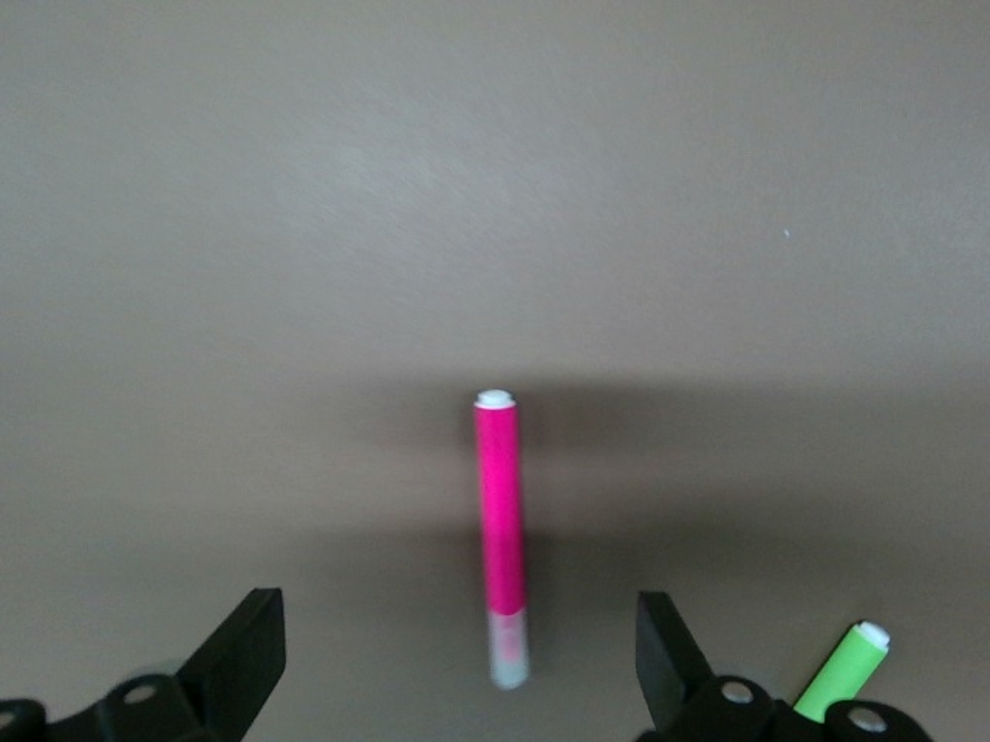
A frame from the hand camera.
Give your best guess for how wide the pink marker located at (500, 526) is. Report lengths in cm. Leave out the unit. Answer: 1.5
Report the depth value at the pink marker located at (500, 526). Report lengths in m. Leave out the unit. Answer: 0.237
